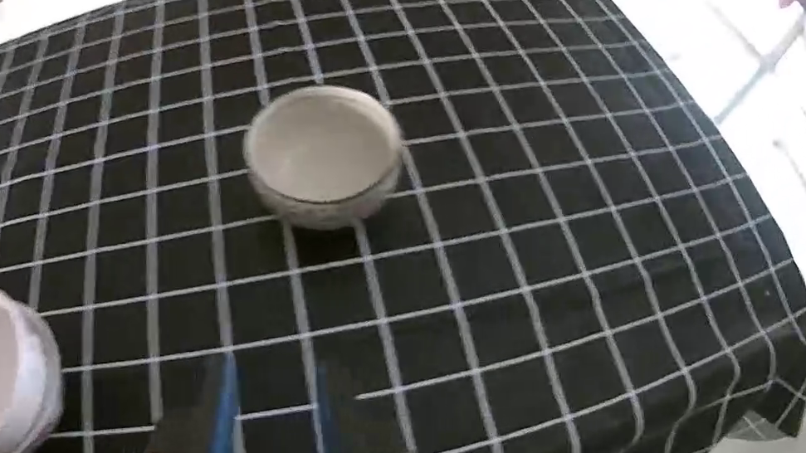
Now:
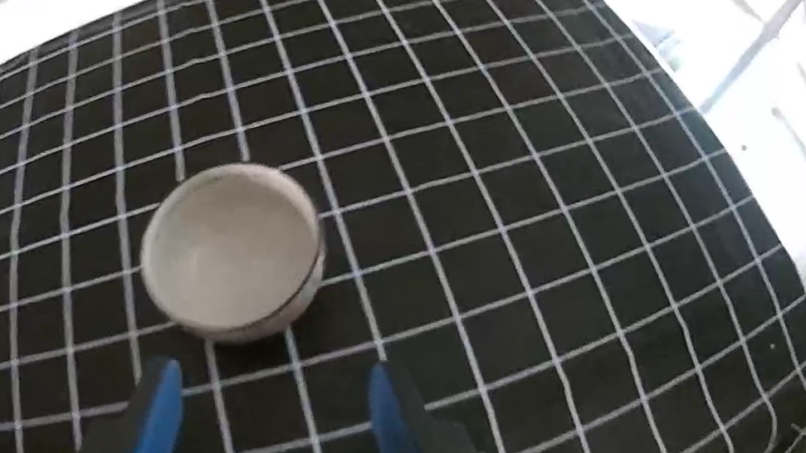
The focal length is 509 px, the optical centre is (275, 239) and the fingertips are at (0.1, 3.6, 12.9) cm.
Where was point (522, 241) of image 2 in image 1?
[555, 182]
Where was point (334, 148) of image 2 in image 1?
[394, 98]
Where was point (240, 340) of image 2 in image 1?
[322, 223]
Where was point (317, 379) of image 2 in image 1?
[384, 273]
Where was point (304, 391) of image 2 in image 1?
[374, 280]
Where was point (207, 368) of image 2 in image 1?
[284, 256]
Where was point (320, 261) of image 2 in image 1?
[395, 171]
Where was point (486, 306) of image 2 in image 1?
[527, 225]
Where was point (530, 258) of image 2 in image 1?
[561, 196]
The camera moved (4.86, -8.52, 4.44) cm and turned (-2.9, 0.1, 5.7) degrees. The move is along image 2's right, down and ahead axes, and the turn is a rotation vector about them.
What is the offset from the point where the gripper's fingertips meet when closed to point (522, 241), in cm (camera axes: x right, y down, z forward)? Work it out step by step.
Match in image 1: (555, 182)
Lens distortion: too large to triangulate
Depth by eye ≈ 30.3 cm
Right of the camera ≈ 16.0 cm
Down from the camera ≈ 0.2 cm
From the fingertips = (right, down, depth) − fingertips = (16.0, 0.2, 30.3) − (0.1, 3.6, 12.9) = (15.9, -3.4, 17.4) cm
Between the fingers? no
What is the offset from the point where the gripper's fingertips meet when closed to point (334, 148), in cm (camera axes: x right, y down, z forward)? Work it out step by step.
Match in image 1: (394, 98)
Lens distortion: too large to triangulate
Depth by eye ≈ 36.0 cm
Right of the camera = (x − centre x) × depth / focal length = (334 − 275) × 36.0 / 509 = 4.2 cm
Down from the camera = (y − centre y) × depth / focal length = (148 − 239) × 36.0 / 509 = -6.4 cm
From the fingertips = (right, down, depth) − fingertips = (4.2, -6.4, 36.0) − (0.1, 3.6, 12.9) = (4.1, -10.0, 23.1) cm
Between the fingers? no
